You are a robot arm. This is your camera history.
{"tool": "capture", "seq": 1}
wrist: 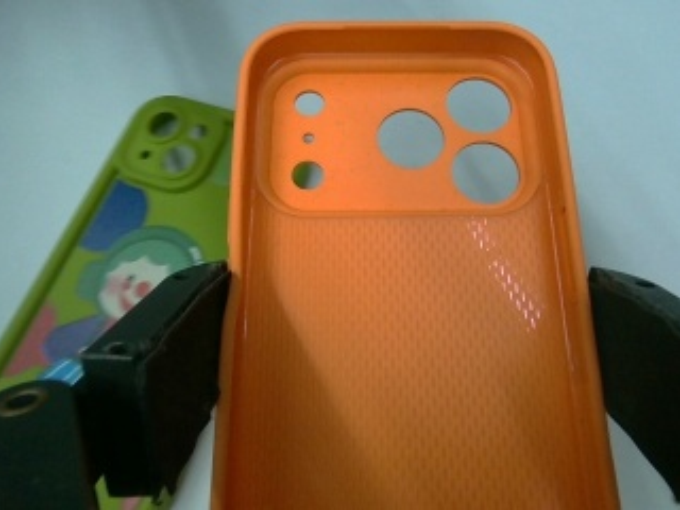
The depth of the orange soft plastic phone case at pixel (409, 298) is 9.1 centimetres.
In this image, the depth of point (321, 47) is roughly 10.2 centimetres.
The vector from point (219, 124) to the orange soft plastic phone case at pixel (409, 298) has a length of 12.8 centimetres.
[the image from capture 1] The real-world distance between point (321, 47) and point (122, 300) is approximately 11.4 centimetres.
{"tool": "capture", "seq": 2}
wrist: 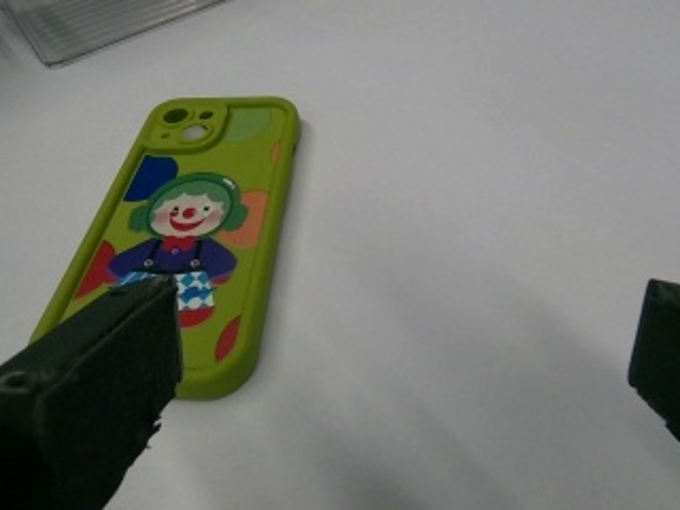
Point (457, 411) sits 14.5 centimetres from the camera.
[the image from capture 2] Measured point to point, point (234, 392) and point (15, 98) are 24.2 centimetres apart.
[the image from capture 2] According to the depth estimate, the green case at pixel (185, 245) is 18.1 centimetres from the camera.
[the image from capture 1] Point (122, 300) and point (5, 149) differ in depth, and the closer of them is point (122, 300).
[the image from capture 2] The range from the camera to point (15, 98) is 27.9 centimetres.
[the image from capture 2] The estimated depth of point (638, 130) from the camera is 21.8 centimetres.
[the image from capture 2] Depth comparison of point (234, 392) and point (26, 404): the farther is point (234, 392).
